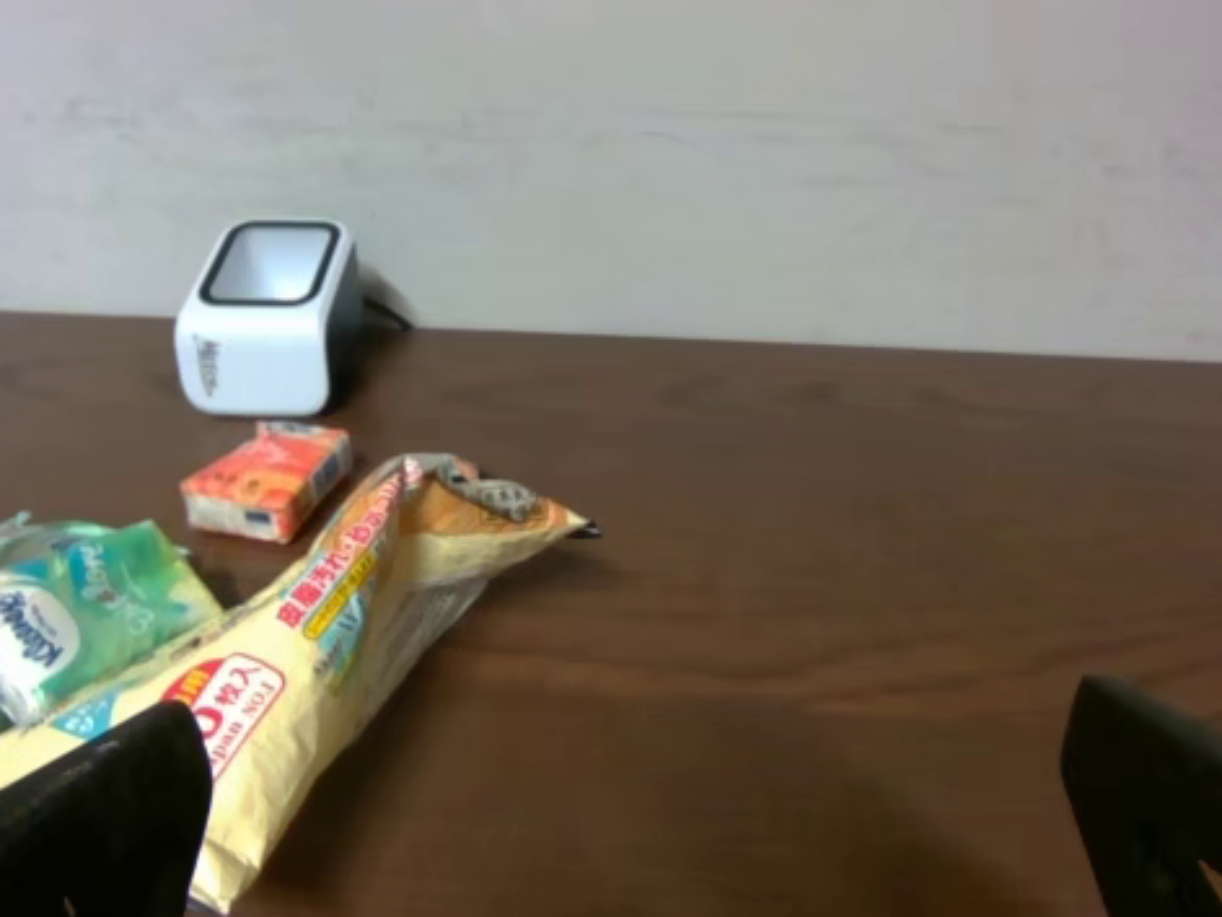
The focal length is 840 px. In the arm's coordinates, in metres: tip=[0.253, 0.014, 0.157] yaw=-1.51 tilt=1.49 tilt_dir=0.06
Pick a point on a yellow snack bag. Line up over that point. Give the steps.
Yellow snack bag: at (283, 674)
Where the gripper would land: below the picture
Offset right in the picture ~ -0.094 m
Offset up in the picture ~ 0.108 m
Picture right, in the arm's axes = (cos(yaw), sin(yaw)) = (cos(-1.51), sin(-1.51)) = (0.061, -0.998)
Picture up, in the arm's axes = (-sin(yaw), cos(yaw)) = (0.998, 0.061)
Move = offset right * picture right + offset up * picture up = -0.094 * (0.061, -0.998) + 0.108 * (0.998, 0.061) = (0.102, 0.100) m
New position = tip + move = (0.253, 0.014) + (0.102, 0.100) = (0.355, 0.114) m
Length of the move = sqrt(0.102**2 + 0.100**2) = 0.143 m
Lined up to begin with (within 0.02 m)? 0.143 >= 0.02, so no
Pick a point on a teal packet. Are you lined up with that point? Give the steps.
Teal packet: at (66, 617)
Where the gripper would land: below the picture
Offset right in the picture ~ -0.187 m
Offset up in the picture ~ 0.153 m
Picture right, in the arm's axes = (cos(yaw), sin(yaw)) = (cos(-1.51), sin(-1.51)) = (0.061, -0.998)
Picture up, in the arm's axes = (-sin(yaw), cos(yaw)) = (0.998, 0.061)
Move = offset right * picture right + offset up * picture up = -0.187 * (0.061, -0.998) + 0.153 * (0.998, 0.061) = (0.141, 0.196) m
New position = tip + move = (0.253, 0.014) + (0.141, 0.196) = (0.394, 0.210) m
Length of the move = sqrt(0.141**2 + 0.196**2) = 0.241 m
Lined up (within 0.02 m)? 0.241 >= 0.02, so no
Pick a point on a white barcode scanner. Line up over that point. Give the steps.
White barcode scanner: at (273, 306)
Where the gripper would land: below the picture
Offset right in the picture ~ -0.201 m
Offset up in the picture ~ 0.392 m
Picture right, in the arm's axes = (cos(yaw), sin(yaw)) = (cos(-1.51), sin(-1.51)) = (0.061, -0.998)
Picture up, in the arm's axes = (-sin(yaw), cos(yaw)) = (0.998, 0.061)
Move = offset right * picture right + offset up * picture up = -0.201 * (0.061, -0.998) + 0.392 * (0.998, 0.061) = (0.379, 0.225) m
New position = tip + move = (0.253, 0.014) + (0.379, 0.225) = (0.632, 0.239) m
Length of the move = sqrt(0.379**2 + 0.225**2) = 0.441 m
Lined up to begin with (within 0.02 m)? 0.441 >= 0.02, so no
